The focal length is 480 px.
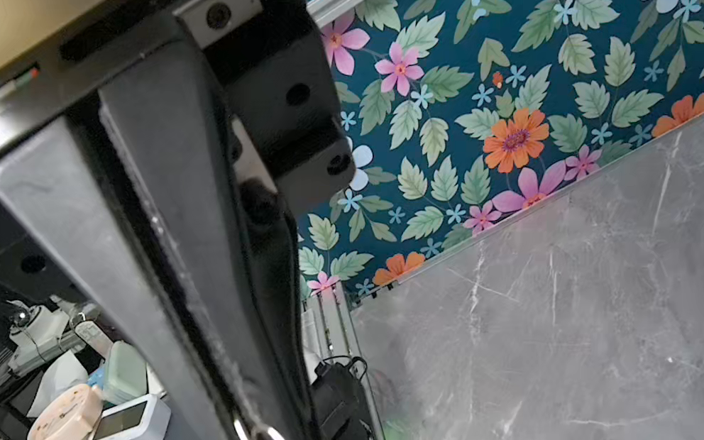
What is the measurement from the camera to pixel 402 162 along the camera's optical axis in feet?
2.544

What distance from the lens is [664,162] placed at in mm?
718

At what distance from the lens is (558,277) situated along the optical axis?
0.644 m

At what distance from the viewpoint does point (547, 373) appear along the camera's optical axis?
1.797 feet

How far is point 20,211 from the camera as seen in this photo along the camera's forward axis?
0.084 metres

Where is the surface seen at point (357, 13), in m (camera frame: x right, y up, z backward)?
(0.004, 0.253, -0.668)

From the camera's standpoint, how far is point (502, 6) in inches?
27.78

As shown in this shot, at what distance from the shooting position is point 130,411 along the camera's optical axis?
0.749 meters

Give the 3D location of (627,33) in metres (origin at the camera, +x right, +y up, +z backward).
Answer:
(0.388, 0.246, -0.756)

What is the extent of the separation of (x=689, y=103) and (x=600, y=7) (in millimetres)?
231

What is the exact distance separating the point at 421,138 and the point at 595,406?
42.0 centimetres

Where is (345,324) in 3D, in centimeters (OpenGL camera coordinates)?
(-1.0, -15.7, -74.5)

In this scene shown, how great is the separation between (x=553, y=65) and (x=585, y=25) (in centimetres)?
6.0

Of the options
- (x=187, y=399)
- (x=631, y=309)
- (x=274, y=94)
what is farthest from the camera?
(x=631, y=309)

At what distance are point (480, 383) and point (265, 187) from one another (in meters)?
0.521

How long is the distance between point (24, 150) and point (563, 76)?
0.795 metres

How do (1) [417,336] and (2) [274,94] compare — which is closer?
(2) [274,94]

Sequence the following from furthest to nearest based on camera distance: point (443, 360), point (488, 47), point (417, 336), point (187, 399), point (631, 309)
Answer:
point (488, 47) > point (417, 336) > point (443, 360) > point (631, 309) > point (187, 399)

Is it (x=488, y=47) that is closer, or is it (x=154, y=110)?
(x=154, y=110)

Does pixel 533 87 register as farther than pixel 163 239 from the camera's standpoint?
Yes

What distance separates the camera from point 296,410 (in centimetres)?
8.4

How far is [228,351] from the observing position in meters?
0.078

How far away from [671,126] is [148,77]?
927mm
